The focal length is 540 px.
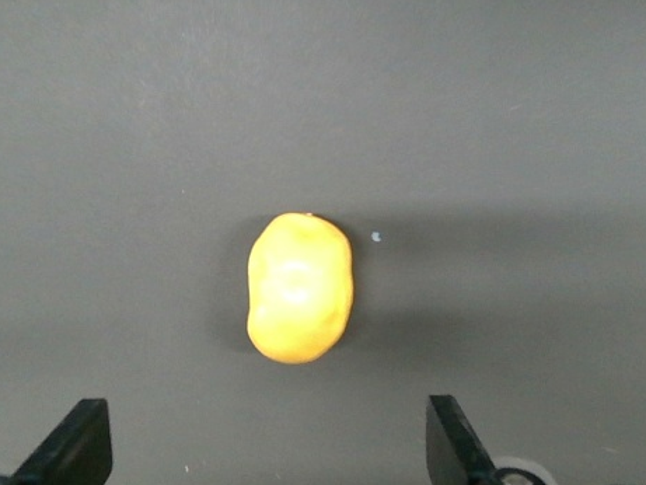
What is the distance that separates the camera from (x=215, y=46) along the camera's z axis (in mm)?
332

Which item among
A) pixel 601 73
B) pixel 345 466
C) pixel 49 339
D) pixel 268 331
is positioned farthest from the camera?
pixel 345 466

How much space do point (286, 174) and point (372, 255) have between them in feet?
0.26

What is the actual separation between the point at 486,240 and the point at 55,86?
0.30m

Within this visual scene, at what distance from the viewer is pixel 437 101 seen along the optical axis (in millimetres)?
341

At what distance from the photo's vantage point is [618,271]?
368mm

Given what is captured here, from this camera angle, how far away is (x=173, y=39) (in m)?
0.33

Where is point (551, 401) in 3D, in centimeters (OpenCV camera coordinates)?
(16.0, 11.1, 38.7)

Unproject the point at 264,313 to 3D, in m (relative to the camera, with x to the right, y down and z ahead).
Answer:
(-0.034, 0.041, 0.314)

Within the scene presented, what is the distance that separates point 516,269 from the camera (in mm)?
366

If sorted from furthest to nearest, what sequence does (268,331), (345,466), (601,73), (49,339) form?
(345,466)
(49,339)
(601,73)
(268,331)

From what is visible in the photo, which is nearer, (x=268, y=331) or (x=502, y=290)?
(x=268, y=331)

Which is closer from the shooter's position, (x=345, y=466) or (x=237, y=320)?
(x=237, y=320)

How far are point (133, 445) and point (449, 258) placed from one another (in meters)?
0.26

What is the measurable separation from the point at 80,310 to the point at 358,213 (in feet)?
0.66

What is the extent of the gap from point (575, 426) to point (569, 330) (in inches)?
2.89

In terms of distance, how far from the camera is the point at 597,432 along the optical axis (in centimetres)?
39.3

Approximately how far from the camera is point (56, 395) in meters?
0.38

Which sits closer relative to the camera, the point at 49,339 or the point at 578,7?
the point at 578,7

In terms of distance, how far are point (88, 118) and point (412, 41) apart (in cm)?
21.0

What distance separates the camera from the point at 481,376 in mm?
382

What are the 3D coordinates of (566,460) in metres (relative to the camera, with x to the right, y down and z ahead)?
(0.175, 0.156, 0.398)

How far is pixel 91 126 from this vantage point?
0.34 metres
